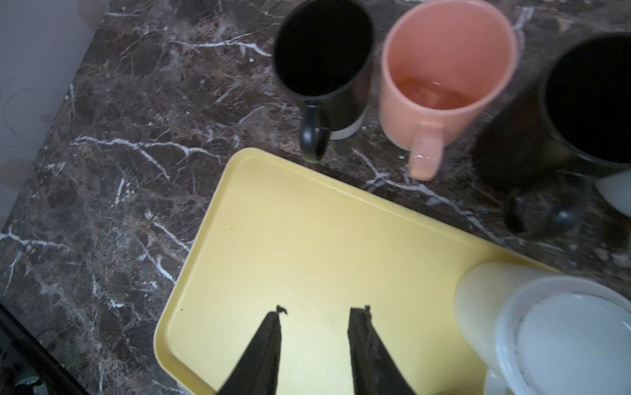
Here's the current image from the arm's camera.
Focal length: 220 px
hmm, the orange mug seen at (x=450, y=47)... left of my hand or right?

Right

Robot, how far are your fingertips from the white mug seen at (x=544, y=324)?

0.144 m

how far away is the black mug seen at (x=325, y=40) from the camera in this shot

0.218 m

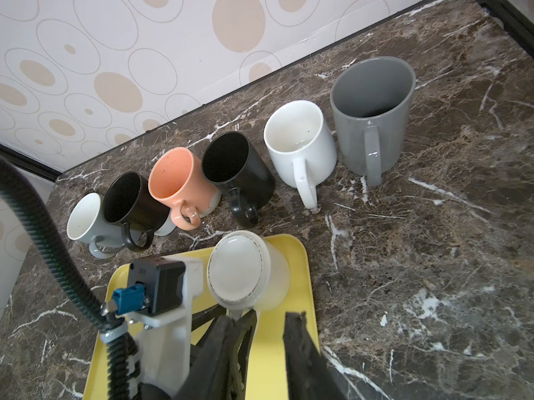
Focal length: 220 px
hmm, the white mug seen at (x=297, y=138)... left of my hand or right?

Right

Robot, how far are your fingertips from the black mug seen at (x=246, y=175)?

0.219 m

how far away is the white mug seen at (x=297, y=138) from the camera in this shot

0.357 m

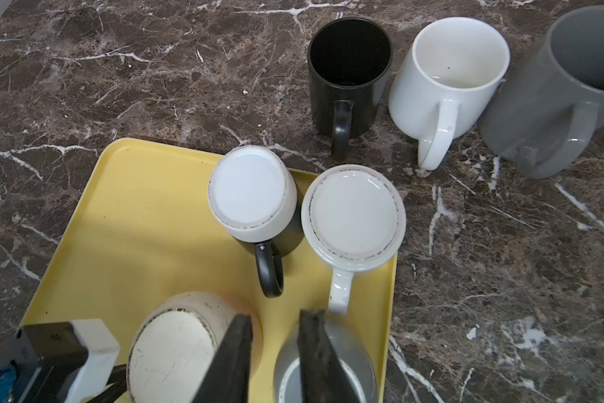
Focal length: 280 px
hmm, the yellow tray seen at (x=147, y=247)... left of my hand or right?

Left

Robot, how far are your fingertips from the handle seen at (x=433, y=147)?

0.232 m

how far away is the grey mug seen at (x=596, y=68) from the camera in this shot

0.241 m

